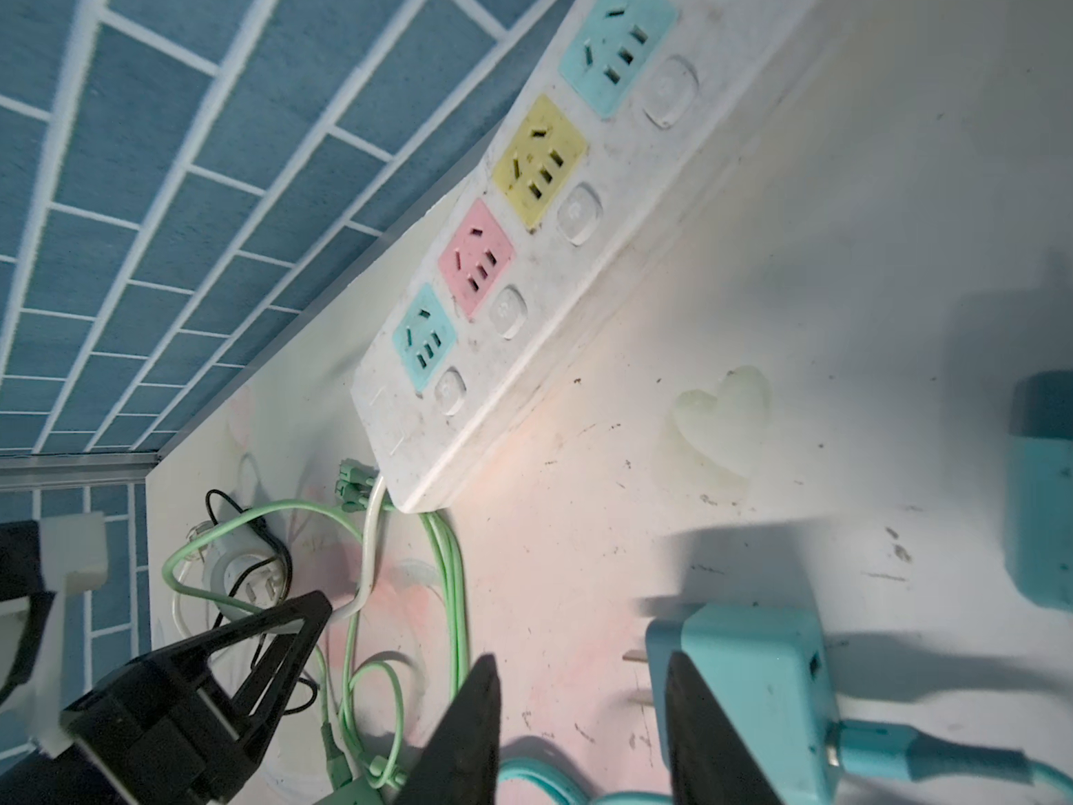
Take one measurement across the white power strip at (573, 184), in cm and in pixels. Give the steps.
Physical size: about 7.7 cm
Edges: (502, 124), (658, 256)
Size in the image = sqrt((658 - 502)^2 + (256 - 124)^2) = 204 px
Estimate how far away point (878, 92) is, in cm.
13.6
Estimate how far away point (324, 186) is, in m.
0.275
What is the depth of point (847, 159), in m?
0.140
